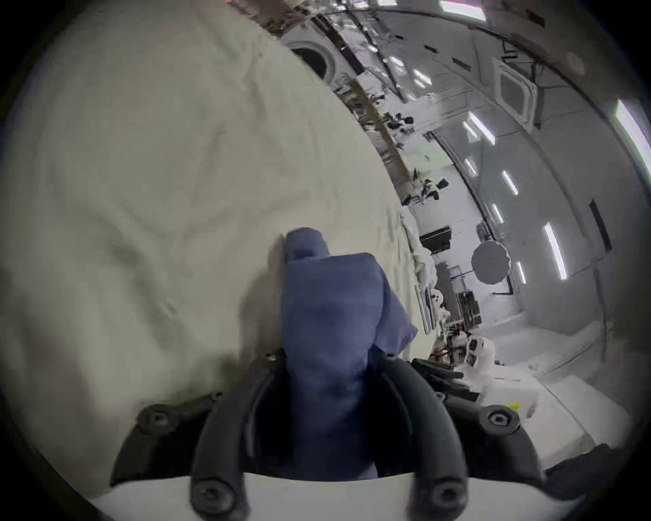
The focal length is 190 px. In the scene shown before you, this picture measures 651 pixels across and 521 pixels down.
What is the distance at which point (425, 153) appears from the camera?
14.502 feet

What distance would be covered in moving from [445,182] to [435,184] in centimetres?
23.7

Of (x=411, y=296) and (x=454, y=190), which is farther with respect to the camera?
(x=454, y=190)

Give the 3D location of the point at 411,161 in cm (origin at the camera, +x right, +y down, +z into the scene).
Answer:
(239.2, -278.1, 457.9)

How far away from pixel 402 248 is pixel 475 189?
916.0 cm

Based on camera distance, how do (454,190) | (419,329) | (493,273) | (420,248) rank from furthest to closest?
(454,190)
(493,273)
(420,248)
(419,329)

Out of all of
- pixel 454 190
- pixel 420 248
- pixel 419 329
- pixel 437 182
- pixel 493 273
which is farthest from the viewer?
pixel 454 190

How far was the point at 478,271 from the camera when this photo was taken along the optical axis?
290.3 centimetres

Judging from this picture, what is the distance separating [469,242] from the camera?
6717 mm

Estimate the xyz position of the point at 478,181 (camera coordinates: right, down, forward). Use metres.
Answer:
(6.517, -3.389, 6.072)

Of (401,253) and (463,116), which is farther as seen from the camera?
(463,116)

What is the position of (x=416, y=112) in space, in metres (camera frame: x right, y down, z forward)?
(3.046, -5.004, 4.779)

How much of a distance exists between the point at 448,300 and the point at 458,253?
520.8 centimetres

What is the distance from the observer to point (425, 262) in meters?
0.583

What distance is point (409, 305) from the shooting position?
388 mm

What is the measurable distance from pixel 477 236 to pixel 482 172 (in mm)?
2803

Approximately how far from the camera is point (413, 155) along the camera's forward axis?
4.614 metres

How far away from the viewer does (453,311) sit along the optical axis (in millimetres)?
2837

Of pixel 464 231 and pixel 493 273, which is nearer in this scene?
pixel 493 273

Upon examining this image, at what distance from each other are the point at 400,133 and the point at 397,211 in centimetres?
421.8

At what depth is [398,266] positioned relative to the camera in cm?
40.8

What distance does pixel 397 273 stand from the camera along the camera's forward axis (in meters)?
0.372

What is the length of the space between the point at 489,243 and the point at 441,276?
3.852ft
